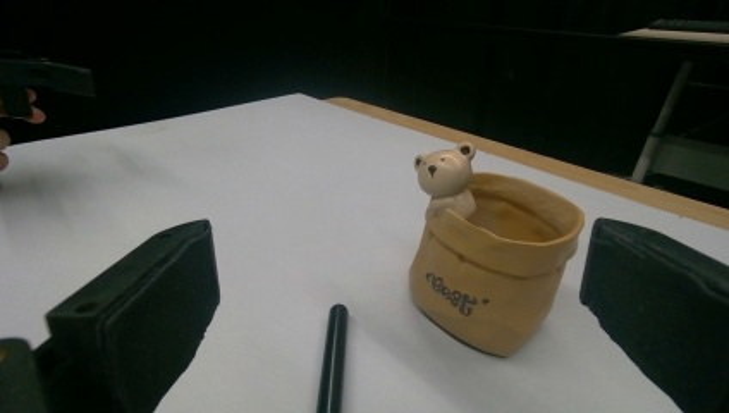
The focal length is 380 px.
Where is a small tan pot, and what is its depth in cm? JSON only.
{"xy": [489, 262], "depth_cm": 17.7}
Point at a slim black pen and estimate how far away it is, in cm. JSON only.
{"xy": [332, 365], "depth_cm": 18.9}
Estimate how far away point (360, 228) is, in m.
0.32
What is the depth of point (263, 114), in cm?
59.0
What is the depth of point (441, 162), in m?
0.18
